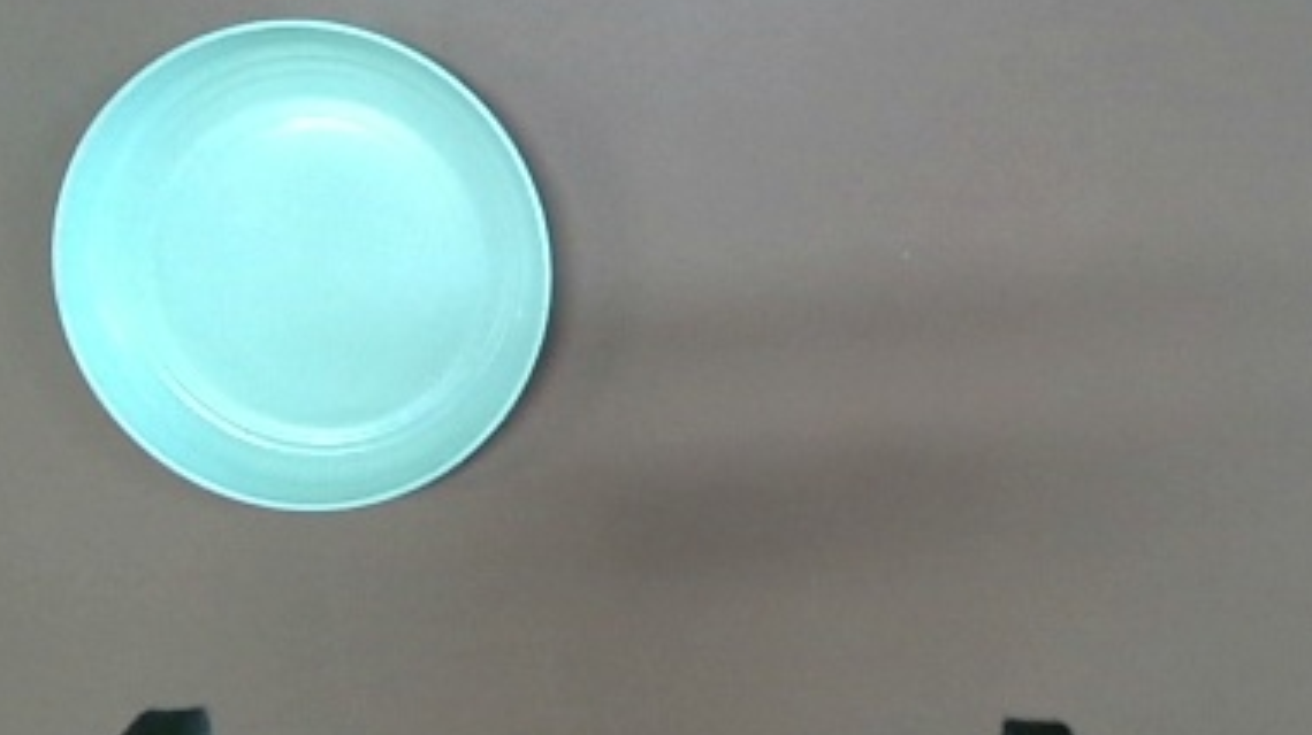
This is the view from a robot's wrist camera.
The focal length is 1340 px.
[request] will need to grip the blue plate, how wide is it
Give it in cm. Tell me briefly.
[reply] It's about 19.7 cm across.
